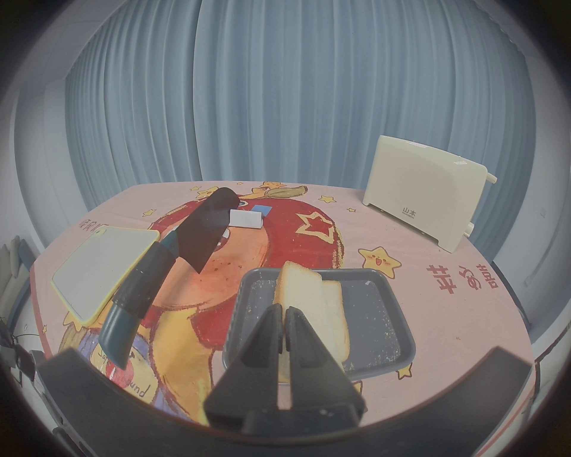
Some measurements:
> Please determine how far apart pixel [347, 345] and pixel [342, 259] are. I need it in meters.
It comes to 0.113 m.
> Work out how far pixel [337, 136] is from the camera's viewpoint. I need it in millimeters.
739 mm from the camera.
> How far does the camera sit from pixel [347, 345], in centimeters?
9.5 cm.
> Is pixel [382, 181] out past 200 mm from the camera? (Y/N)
Y
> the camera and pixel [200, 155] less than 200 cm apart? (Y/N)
Y
